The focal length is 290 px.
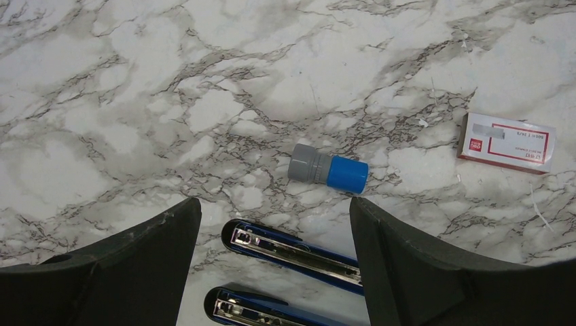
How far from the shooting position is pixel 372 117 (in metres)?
0.273

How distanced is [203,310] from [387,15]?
33.1 cm

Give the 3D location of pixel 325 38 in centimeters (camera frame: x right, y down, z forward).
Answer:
(3.4, -12.8, 29.4)

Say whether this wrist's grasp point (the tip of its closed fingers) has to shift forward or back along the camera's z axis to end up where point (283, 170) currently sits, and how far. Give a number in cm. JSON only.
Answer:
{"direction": "forward", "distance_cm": 12.7}

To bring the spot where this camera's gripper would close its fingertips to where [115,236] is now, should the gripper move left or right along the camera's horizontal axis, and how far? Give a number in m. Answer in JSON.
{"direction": "left", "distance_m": 0.048}

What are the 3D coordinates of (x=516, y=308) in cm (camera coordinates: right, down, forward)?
(3.7, 2.3, 4.7)

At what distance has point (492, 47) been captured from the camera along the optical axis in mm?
269

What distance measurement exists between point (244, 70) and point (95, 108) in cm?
16.9

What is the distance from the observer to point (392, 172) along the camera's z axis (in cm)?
26.2

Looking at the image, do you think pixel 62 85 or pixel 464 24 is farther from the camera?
pixel 62 85

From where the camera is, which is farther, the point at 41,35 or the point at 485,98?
the point at 41,35

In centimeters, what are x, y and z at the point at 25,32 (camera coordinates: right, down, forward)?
(-31.6, -16.0, 34.8)

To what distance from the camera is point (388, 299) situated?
3.76 inches

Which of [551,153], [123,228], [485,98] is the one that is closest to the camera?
[551,153]

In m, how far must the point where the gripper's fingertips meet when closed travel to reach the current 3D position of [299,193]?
0.122

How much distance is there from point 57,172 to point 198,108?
168mm

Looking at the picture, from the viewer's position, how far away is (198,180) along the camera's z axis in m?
0.285

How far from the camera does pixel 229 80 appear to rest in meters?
0.300

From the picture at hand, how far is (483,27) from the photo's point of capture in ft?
0.897

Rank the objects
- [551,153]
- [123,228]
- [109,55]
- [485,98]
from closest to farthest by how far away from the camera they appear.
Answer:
[551,153] → [485,98] → [123,228] → [109,55]

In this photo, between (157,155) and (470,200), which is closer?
(470,200)

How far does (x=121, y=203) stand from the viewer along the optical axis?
11.52 inches

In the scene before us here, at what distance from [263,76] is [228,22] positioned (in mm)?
76

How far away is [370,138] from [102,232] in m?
0.276

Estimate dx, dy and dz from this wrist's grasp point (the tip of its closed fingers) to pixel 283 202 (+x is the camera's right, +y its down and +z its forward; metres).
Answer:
(0.001, 0.014, 0.121)

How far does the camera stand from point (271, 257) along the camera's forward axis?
23.8 centimetres

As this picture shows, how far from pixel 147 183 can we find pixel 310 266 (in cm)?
18.0
